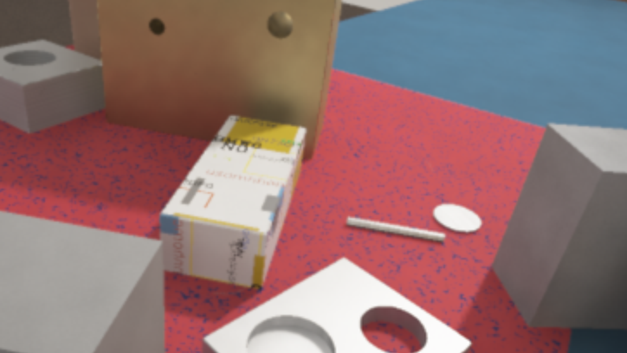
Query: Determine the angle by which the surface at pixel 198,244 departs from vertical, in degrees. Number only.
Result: 0
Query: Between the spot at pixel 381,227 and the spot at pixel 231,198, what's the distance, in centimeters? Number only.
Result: 8
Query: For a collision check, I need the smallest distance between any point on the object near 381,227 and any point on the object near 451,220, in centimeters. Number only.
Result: 1
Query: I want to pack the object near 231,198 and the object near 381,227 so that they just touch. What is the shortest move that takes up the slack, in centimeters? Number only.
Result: 3
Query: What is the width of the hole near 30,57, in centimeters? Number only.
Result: 3
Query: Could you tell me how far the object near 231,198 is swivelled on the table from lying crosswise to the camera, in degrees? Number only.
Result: 82
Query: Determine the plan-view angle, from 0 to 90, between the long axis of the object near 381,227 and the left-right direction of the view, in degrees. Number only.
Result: 7
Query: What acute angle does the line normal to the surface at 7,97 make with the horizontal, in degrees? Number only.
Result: 0
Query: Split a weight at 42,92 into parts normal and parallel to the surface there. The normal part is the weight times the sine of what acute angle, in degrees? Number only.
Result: 0
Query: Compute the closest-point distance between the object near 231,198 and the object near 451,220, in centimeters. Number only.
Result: 7
